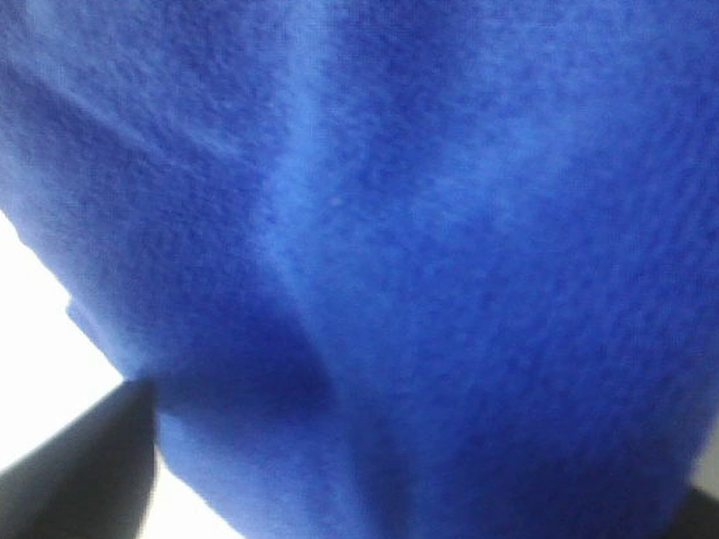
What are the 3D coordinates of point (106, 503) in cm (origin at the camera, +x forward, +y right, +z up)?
(9.4, -3.6, -3.4)

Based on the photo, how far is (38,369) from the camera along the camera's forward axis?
0.201 metres

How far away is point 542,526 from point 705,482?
0.034 meters

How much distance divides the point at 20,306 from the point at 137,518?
0.117m

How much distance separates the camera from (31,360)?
0.202 m

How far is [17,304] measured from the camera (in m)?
0.200

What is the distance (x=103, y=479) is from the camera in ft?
0.304

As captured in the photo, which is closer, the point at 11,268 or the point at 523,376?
the point at 523,376

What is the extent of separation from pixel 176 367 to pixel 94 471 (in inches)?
0.92

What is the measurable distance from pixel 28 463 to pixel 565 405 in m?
0.069

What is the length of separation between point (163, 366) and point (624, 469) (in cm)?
7.2

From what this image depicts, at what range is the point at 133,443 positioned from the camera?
10.4 centimetres

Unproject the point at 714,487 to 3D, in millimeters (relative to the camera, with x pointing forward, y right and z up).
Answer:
(98, 51, -32)

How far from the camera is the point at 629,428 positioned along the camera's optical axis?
73mm

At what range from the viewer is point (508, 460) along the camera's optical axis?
0.081 meters

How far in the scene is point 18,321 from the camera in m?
0.201

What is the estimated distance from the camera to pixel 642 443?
73 mm

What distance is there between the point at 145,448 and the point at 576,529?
69 mm

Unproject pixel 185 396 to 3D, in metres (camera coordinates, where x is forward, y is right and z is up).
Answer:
(0.112, -0.030, -0.022)
